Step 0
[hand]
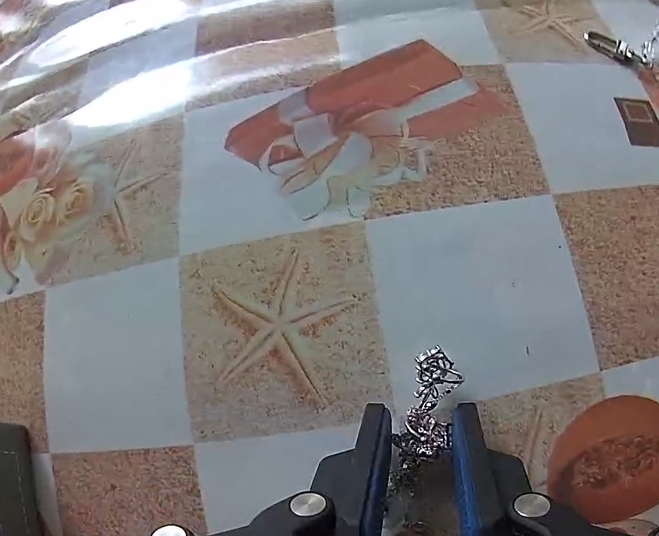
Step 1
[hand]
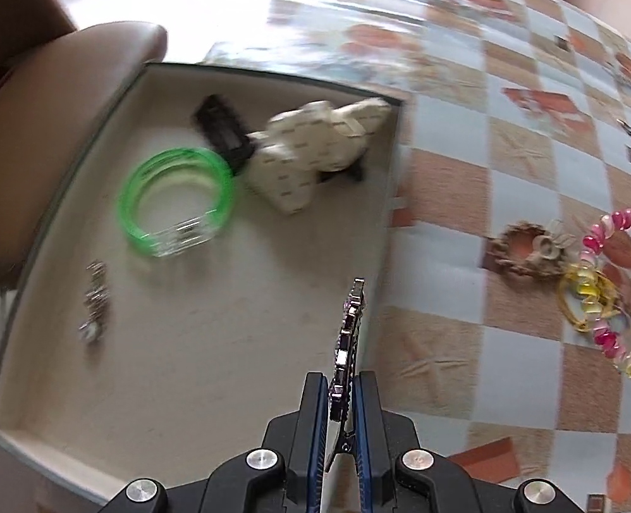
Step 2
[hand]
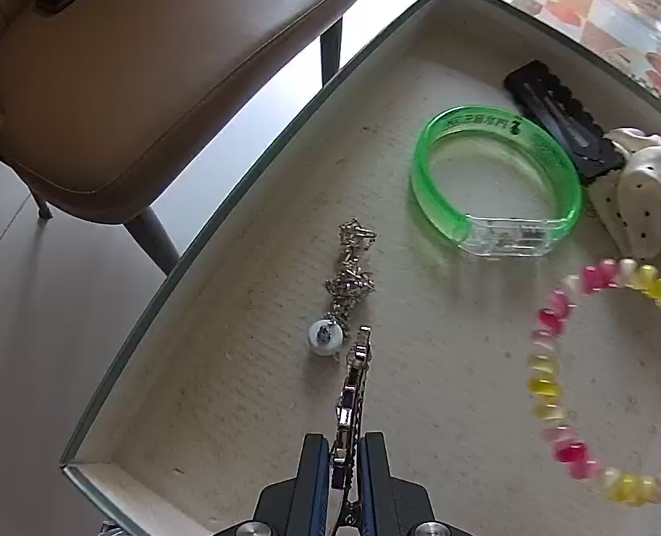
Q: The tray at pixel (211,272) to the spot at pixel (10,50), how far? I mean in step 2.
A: About 55.0 cm.
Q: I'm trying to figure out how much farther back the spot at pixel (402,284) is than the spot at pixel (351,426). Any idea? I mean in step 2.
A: About 5.2 cm.
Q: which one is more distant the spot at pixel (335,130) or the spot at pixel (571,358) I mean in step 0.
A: The spot at pixel (335,130).
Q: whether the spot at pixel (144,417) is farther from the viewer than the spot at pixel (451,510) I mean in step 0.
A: Yep.
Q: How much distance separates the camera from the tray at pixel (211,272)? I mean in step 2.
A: About 15.4 cm.
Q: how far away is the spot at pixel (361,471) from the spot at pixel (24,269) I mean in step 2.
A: About 94.5 cm.
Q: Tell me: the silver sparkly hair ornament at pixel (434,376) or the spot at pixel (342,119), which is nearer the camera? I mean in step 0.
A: The silver sparkly hair ornament at pixel (434,376).
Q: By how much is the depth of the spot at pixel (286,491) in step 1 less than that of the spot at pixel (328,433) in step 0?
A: 6.0 cm.
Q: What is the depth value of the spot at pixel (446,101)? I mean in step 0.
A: About 16.6 cm.
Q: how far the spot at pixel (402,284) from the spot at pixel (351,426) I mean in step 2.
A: About 6.8 cm.
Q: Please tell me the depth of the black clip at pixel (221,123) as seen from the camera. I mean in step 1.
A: About 27.0 cm.
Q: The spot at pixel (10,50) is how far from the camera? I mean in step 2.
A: About 42.3 cm.
